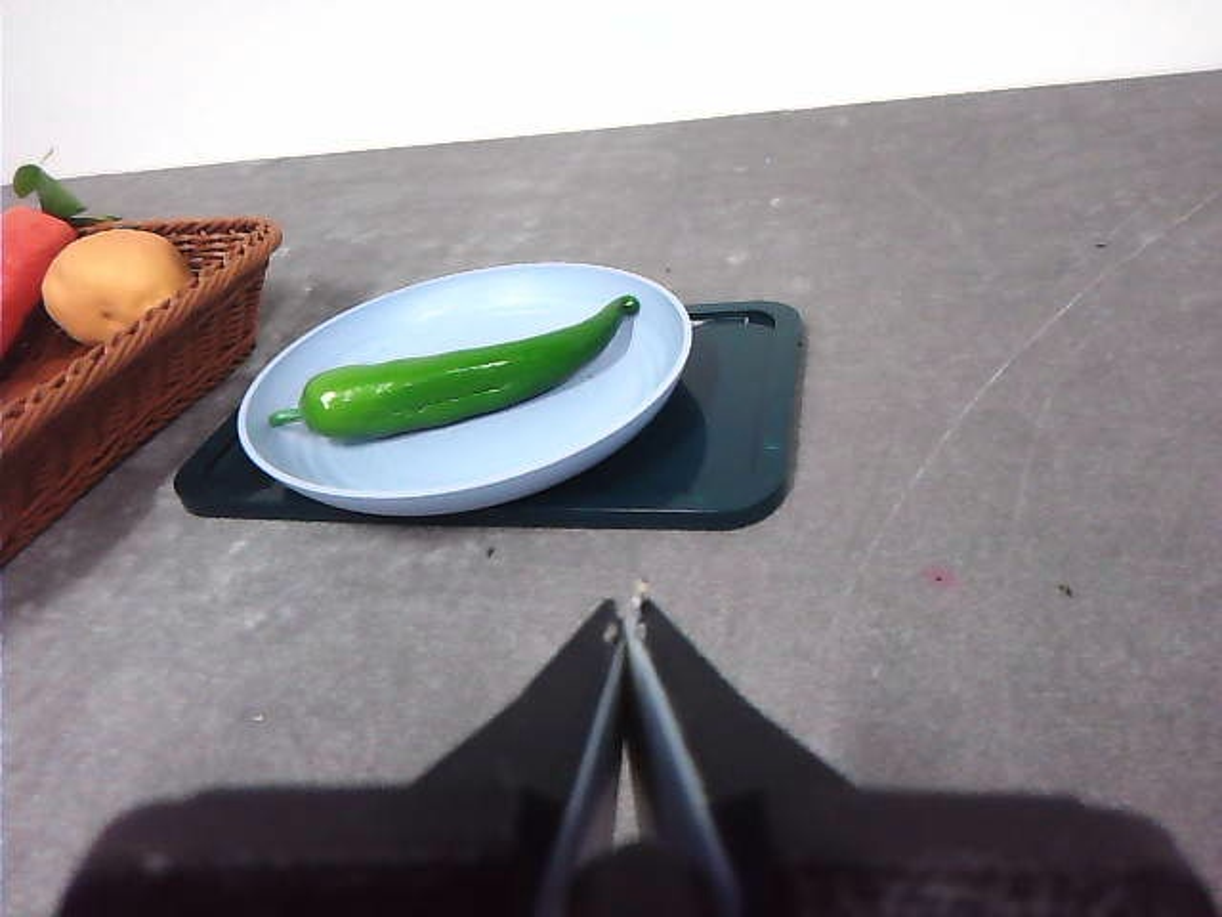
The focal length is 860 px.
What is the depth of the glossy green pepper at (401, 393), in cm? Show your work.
True size: about 15.4 cm
Edge pixels: (274, 425), (610, 341)
Size in the image = sqrt((610 - 274)^2 + (425 - 341)^2) = 346 px
Distance from the camera = focal length * true size / size in the image = 860 * 15.4 / 346 = 38.3 cm
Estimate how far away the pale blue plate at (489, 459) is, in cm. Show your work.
True size: about 19.1 cm
Edge pixels: (241, 444), (690, 338)
Size in the image = sqrt((690 - 241)^2 + (444 - 338)^2) = 461 px
Distance from the camera = focal length * true size / size in the image = 860 * 19.1 / 461 = 35.6 cm
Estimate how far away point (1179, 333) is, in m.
0.366
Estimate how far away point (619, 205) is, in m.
0.587
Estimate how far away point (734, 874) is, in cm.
6.7
